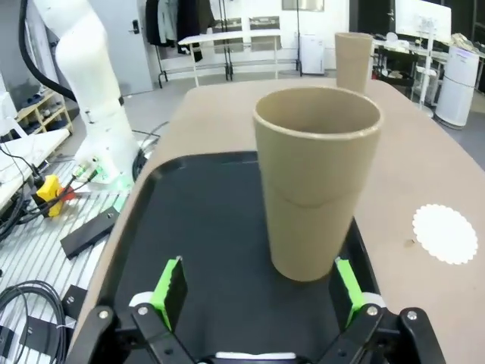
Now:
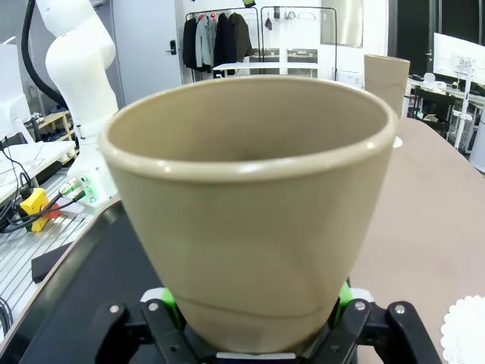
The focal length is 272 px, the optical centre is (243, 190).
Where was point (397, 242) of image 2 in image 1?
[372, 172]
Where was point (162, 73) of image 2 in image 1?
[127, 53]
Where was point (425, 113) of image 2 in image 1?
[389, 70]
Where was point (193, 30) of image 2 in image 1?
[155, 7]
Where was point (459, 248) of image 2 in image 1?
[419, 175]
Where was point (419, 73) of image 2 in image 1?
[381, 33]
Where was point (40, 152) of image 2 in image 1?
[35, 144]
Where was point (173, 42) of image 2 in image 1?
[135, 21]
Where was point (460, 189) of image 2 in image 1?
[418, 135]
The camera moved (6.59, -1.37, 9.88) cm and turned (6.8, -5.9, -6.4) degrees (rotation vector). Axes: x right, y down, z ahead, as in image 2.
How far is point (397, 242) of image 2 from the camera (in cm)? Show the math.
Match in image 1: (372, 172)
Lens distortion: too large to triangulate
Depth by eye: about 24.3 cm
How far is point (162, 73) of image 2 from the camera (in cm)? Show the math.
Match in image 1: (127, 53)
Lens distortion: too large to triangulate
Depth by eye: about 352.5 cm
